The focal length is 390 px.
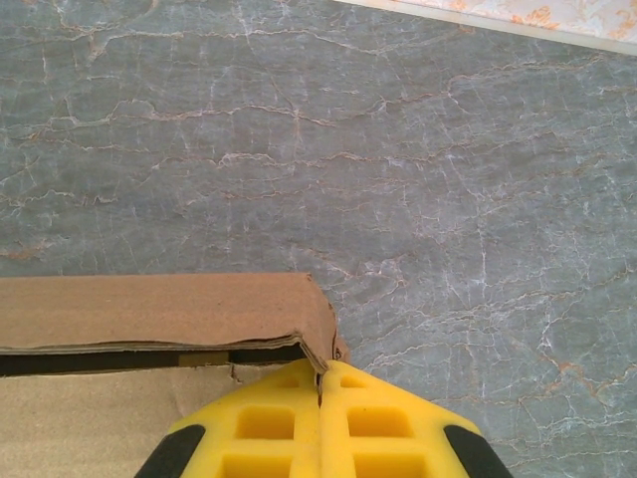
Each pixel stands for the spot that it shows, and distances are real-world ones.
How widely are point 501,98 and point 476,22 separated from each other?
0.08m

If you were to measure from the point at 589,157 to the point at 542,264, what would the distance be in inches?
3.80

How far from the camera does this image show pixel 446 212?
0.29 metres

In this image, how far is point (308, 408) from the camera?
0.07 meters

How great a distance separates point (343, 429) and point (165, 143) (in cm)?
27.7

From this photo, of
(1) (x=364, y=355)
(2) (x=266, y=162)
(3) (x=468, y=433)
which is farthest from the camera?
(2) (x=266, y=162)

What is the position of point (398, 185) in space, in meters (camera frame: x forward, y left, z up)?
(0.291, -0.057, 0.037)

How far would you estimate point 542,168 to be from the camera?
0.30 meters

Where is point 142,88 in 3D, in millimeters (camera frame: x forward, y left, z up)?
(299, 139, 114)

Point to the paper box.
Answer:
(149,309)

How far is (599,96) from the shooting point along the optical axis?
313mm

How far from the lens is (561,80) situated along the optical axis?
315mm

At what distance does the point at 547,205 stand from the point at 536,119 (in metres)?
0.07

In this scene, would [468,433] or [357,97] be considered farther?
[357,97]

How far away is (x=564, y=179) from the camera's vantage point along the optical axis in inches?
11.70

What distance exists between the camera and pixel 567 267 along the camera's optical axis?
283 mm

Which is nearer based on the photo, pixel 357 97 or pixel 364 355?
pixel 364 355

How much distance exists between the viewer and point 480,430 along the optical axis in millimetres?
259
